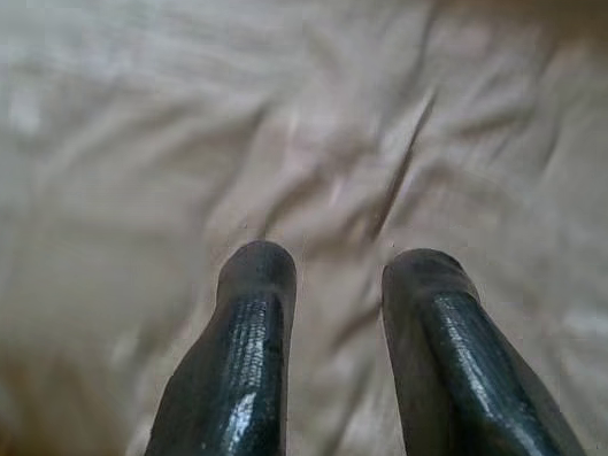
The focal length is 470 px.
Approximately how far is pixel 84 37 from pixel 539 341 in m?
0.49

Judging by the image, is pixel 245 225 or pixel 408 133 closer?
pixel 245 225

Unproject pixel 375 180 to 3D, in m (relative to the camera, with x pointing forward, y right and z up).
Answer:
(0.401, 0.061, 0.040)

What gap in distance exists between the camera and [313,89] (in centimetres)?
45.5

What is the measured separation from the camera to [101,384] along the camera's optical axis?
0.31 metres

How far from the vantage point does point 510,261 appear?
380 millimetres

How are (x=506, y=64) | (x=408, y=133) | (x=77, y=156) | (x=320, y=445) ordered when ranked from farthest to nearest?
(x=506, y=64), (x=408, y=133), (x=77, y=156), (x=320, y=445)

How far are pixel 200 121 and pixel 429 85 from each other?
9.30 inches

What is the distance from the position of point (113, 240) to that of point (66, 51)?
0.22 m

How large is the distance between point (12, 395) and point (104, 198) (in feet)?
0.51

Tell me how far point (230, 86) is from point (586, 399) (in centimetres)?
39.4

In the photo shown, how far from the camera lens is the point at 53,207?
0.36 m

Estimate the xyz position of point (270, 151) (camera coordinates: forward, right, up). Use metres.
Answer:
(0.410, -0.030, 0.067)

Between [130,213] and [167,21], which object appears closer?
[130,213]

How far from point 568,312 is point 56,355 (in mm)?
380

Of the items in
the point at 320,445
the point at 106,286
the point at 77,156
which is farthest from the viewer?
the point at 77,156

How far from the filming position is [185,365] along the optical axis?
0.07m

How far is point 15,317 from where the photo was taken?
318mm

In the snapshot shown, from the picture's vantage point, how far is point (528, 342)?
1.124ft

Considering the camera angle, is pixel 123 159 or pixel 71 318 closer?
pixel 71 318

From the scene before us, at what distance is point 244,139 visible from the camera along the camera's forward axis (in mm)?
414

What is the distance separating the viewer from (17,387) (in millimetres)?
305

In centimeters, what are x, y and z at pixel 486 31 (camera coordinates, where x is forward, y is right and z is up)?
(53.7, 21.0, 22.6)
